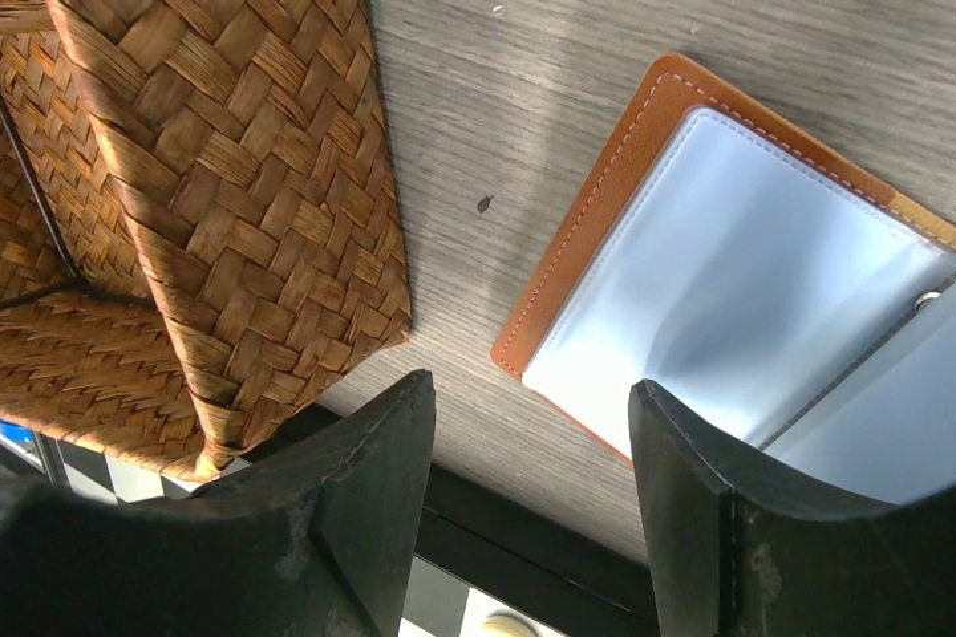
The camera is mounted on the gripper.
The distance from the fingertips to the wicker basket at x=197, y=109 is 9.6 centimeters.
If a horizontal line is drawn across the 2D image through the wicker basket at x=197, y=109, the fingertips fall below it.
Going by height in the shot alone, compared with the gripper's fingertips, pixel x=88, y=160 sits higher.
